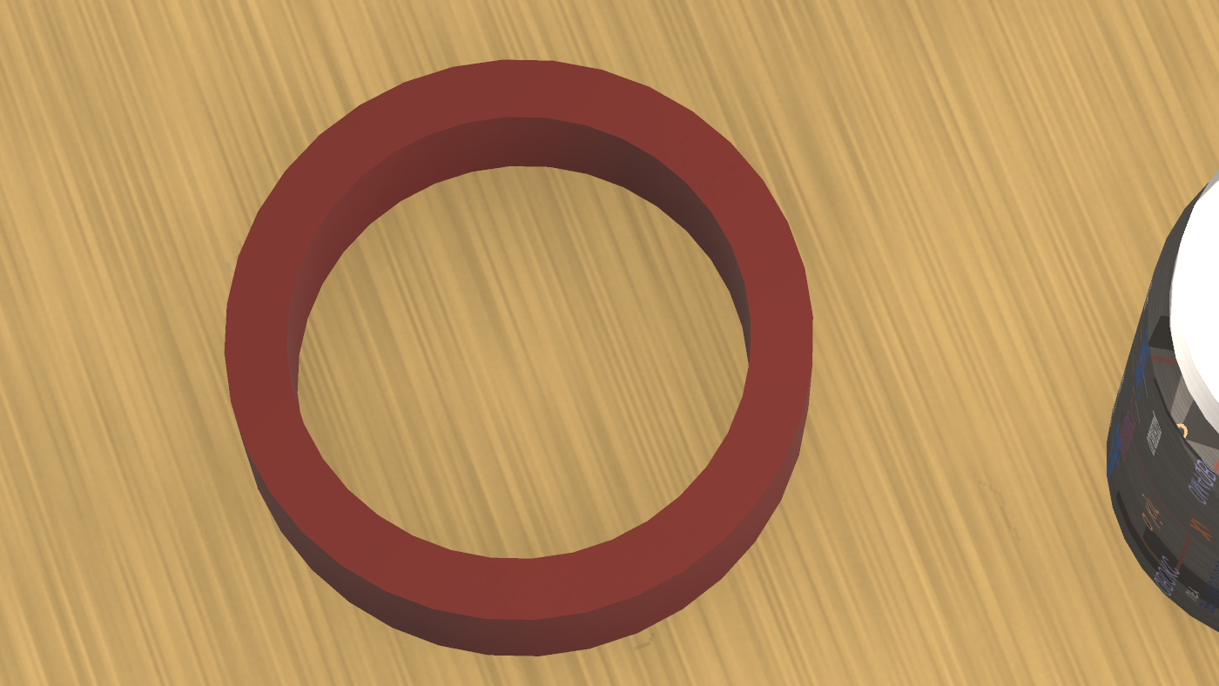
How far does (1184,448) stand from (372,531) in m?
0.14

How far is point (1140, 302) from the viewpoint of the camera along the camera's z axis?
0.81 m

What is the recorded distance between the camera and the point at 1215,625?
789mm

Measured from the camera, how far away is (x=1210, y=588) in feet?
2.53

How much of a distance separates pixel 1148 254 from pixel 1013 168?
2.7 cm

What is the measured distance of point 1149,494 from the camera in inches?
30.08

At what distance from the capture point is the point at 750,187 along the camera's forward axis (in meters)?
0.80

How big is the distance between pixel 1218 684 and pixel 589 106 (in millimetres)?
141

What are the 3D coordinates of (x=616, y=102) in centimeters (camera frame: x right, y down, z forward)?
(0.1, -4.0, 80.2)

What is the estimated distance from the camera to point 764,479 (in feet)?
2.56

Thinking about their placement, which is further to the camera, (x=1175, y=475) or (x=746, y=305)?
(x=746, y=305)

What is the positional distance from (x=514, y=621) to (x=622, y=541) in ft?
0.07

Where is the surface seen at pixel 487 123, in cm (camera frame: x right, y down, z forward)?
(-2.0, -3.7, 80.3)

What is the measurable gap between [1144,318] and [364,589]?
13.8 cm

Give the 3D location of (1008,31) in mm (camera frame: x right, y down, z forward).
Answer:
(69, -54, 830)

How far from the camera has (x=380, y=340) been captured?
81.5cm

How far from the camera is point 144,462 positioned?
2.653ft

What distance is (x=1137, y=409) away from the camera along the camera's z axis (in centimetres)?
75.2

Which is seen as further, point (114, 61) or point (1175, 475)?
point (114, 61)

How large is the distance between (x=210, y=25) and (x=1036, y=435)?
0.521 ft
